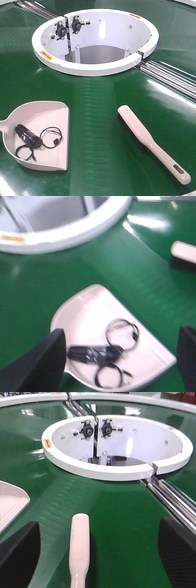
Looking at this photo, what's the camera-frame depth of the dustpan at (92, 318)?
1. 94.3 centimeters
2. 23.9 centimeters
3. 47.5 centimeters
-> 3
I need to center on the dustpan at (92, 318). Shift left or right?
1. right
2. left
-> 2
